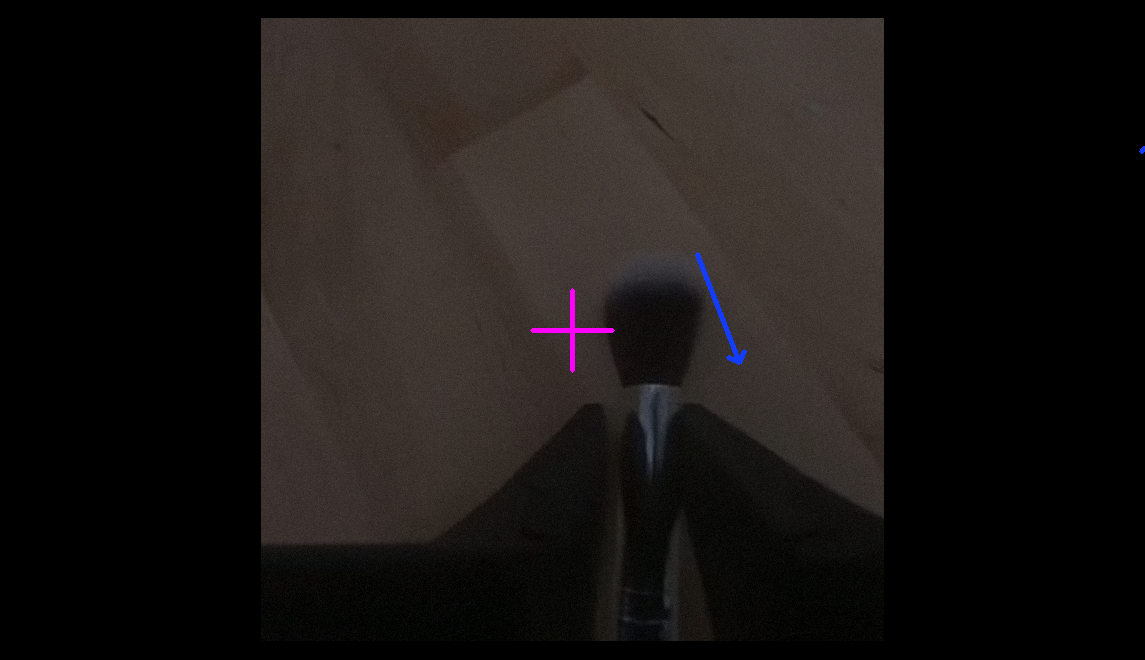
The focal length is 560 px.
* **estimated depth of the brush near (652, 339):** 11 cm
